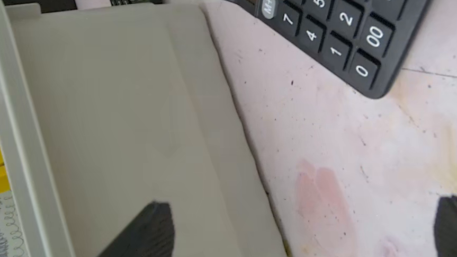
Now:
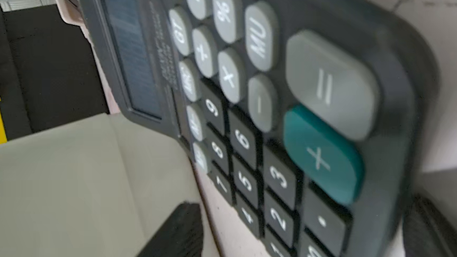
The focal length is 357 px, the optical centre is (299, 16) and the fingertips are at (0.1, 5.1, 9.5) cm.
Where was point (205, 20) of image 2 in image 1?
out of view
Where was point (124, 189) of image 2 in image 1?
[173, 62]
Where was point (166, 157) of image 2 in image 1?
[201, 41]
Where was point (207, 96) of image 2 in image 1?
out of view
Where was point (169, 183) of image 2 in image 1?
[204, 62]
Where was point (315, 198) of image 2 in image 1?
out of view
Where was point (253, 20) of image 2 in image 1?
out of view
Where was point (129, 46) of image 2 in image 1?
out of view
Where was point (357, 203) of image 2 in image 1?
out of view
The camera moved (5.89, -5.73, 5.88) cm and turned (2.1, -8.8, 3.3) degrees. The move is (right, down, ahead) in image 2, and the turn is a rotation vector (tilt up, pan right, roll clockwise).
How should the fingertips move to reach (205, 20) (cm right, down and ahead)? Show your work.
Match in image 1: out of view, so can't triangulate
Estimated depth ≈ 10.8 cm
Right of the camera = (x - centre x) · depth / focal length = (205 - 299) · 10.8 / 357 = -2.8 cm
Down from the camera = (y - centre y) · depth / focal length = (20 - 16) · 10.8 / 357 = 0.1 cm
Offset = (right, down, depth) - fingertips = (-2.8, 0.1, 10.8) - (0.1, 5.1, 9.5) = (-2.9, -5.0, 1.3) cm
Is that point where the fingertips would close? no
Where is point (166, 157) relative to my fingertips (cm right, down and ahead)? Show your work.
Match in image 1: (201, 41)
Lens distortion: small, but non-square pixels can throw off triangulation
Estimated depth ≈ 25.9 cm
Right of the camera ≈ -9.7 cm
Down from the camera ≈ 9.6 cm
Offset = (right, down, depth) - fingertips = (-9.7, 9.6, 25.9) - (0.1, 5.1, 9.5) = (-9.8, 4.5, 16.4) cm
Is that point where the fingertips would close? no
